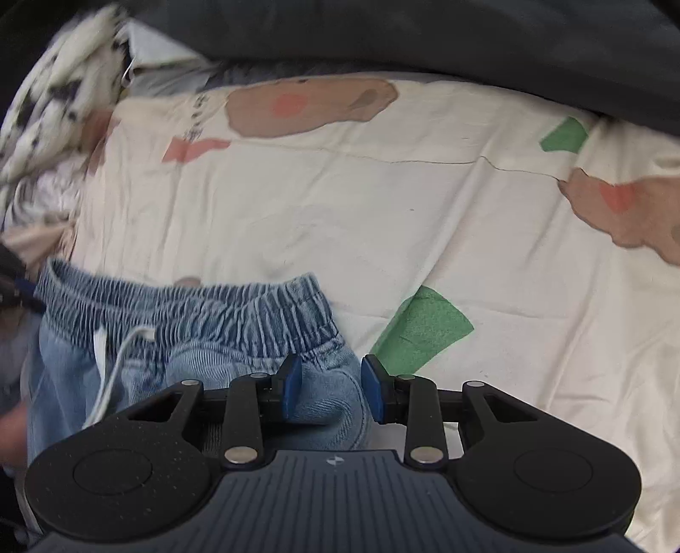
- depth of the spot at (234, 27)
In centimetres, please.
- It's 25.5 cm away.
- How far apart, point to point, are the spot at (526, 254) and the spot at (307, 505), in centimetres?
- Best guess: 17.0 cm.
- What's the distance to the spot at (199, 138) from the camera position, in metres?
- It's 0.283 m away.
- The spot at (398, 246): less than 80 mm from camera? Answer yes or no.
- no
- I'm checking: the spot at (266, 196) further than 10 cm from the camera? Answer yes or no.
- yes
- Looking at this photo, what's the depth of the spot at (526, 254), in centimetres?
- It's 15.7 cm away.
